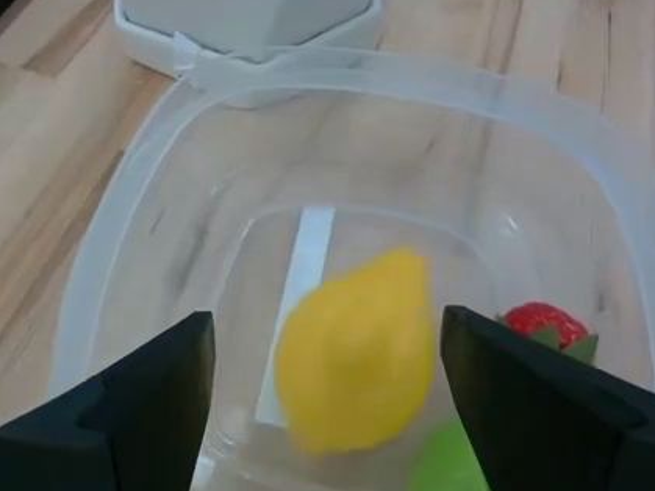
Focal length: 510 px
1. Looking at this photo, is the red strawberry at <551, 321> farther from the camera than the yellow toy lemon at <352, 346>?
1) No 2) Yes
2) Yes
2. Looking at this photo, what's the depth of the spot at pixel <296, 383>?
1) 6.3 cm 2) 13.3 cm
2) 13.3 cm
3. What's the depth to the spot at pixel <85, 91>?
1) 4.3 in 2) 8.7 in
2) 8.7 in
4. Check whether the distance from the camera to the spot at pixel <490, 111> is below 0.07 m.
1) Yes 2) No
2) No
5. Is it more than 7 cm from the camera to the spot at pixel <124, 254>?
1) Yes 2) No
1) Yes
